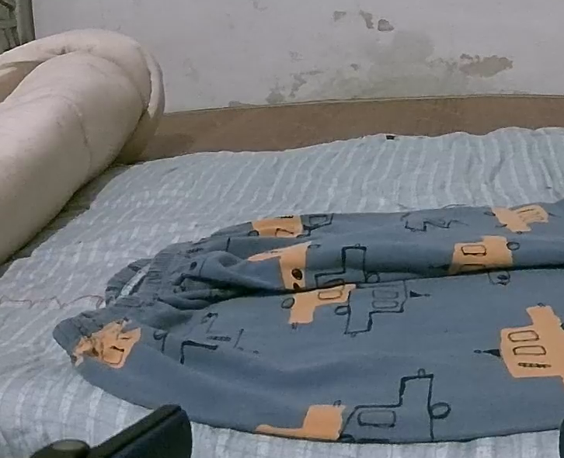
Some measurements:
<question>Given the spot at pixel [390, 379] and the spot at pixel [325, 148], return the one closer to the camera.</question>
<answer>spot at pixel [390, 379]</answer>
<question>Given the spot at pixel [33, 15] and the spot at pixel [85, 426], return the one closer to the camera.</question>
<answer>spot at pixel [85, 426]</answer>
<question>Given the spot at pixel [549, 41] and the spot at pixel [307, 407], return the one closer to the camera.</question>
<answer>spot at pixel [307, 407]</answer>
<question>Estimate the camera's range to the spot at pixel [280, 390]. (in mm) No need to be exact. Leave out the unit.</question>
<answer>258</answer>
